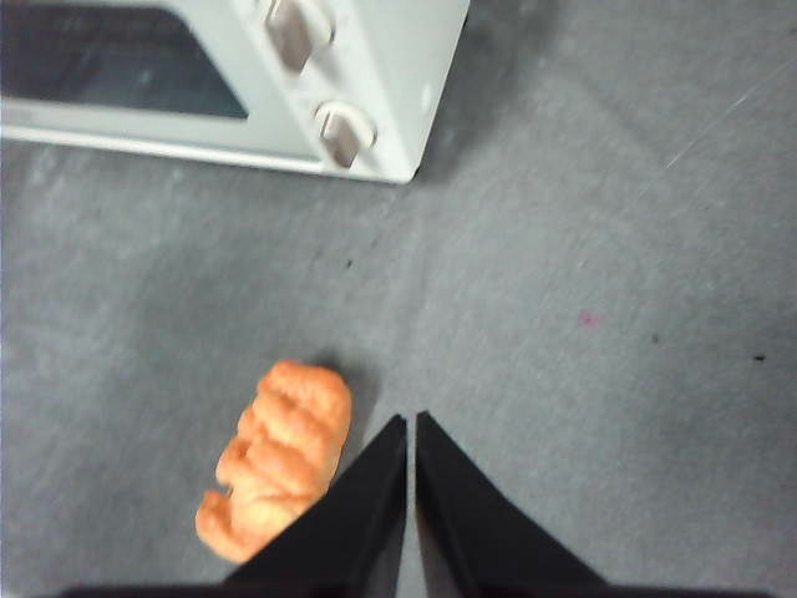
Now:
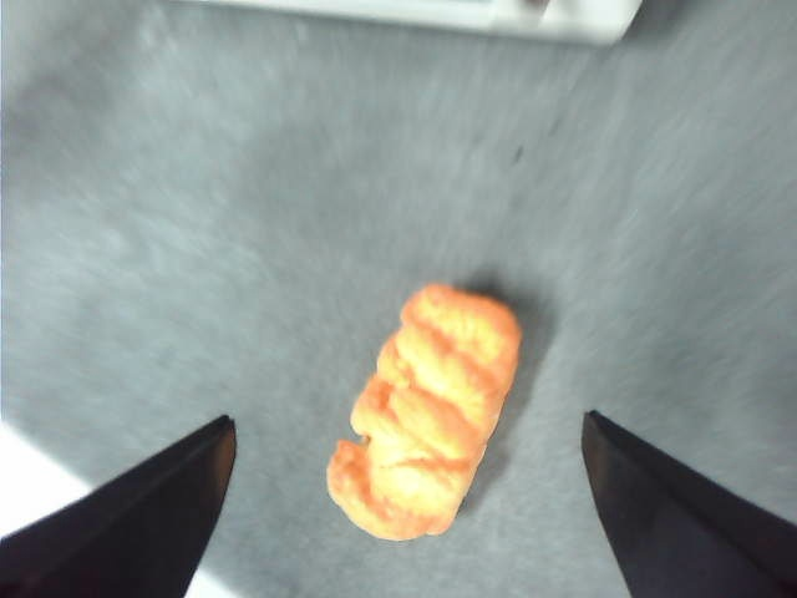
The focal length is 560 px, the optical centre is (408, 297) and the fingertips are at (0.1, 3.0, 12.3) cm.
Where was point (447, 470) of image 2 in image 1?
[293, 501]
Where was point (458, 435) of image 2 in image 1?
[301, 472]
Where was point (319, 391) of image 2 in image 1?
[190, 462]
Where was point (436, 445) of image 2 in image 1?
[283, 482]
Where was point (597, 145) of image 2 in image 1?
[403, 255]
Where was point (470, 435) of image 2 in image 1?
[310, 472]
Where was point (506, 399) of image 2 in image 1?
[344, 446]
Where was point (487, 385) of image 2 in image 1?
[322, 431]
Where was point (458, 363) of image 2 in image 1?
[299, 416]
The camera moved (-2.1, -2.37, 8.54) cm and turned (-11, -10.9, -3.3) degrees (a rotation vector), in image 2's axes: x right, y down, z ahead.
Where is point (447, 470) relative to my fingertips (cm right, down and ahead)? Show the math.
In image 1: (293, 501)
Lens distortion: small
With the camera's turn undone = (293, 501) rotated by (11, 10.9, 3.3) degrees = (396, 379)
Shift in y = 379 − 470 = -91 px
Pixels from centre = 379 − 297 = 82 px
Depth = (focal length × move down − pixels from centre × move ahead) / shift = (560 × (-2.37) − 82 × 8.54) / (-91) = (-1327.2 − 700.28) / (-91) = -2027.48 / (-91) = 22.3 cm
Right of the camera = (x − centre x) × depth / focal length = (447 − 408) × 22.3 / 560 = 1.6 cm
Down from the camera = (y − centre y) × depth / focal length = (470 − 297) × 22.3 / 560 = 6.9 cm
From the fingertips = (right, down, depth) − fingertips = (1.6, 6.9, 22.3) − (0.1, 3.0, 12.3) = (1.5, 3.9, 10.0) cm
Would the fingertips close on that exact spot? no
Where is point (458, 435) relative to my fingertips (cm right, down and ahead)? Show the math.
In image 1: (301, 472)
Lens distortion: small
With the camera's turn undone = (301, 472) rotated by (11, 10.9, 3.3) degrees = (405, 354)
Shift in y = 354 − 435 = -81 px
Pixels from centre = 354 − 297 = 57 px
Depth = (focal length × move down − pixels from centre × move ahead) / shift = (560 × (-2.37) − 57 × 8.54) / (-81) = (-1327.2 − 486.78) / (-81) = -1813.98 / (-81) = 22.4 cm
Right of the camera = (x − centre x) × depth / focal length = (458 − 408) × 22.4 / 560 = 2.0 cm
Down from the camera = (y − centre y) × depth / focal length = (435 − 297) × 22.4 / 560 = 5.5 cm
From the fingertips = (right, down, depth) − fingertips = (2.0, 5.5, 22.4) − (0.1, 3.0, 12.3) = (1.9, 2.5, 10.1) cm
Would the fingertips close on that exact spot? no
